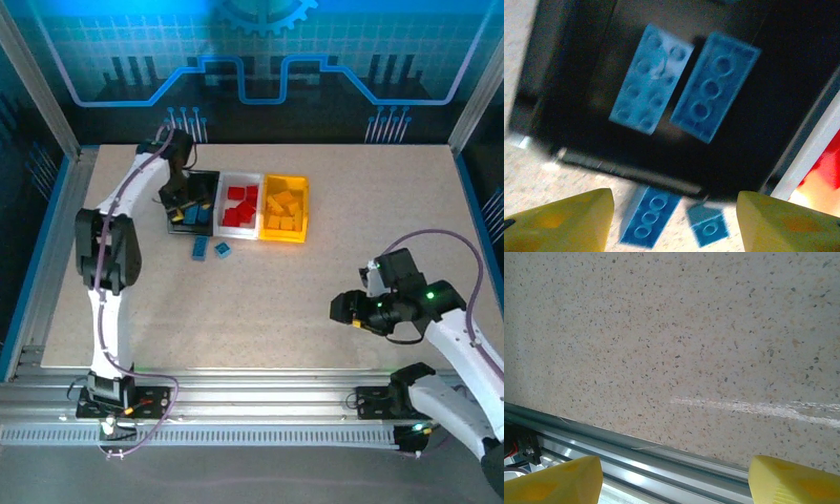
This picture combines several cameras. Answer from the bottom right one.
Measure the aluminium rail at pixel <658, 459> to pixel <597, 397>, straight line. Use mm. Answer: Estimated: 107mm.
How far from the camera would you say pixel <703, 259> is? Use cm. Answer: 17.8cm or so.
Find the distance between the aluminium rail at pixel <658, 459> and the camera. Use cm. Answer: Estimated at 26.8cm.
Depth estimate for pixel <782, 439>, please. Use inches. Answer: Looks like 7.1in.
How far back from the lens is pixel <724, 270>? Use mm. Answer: Close to 172mm.
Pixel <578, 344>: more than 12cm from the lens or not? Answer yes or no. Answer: yes
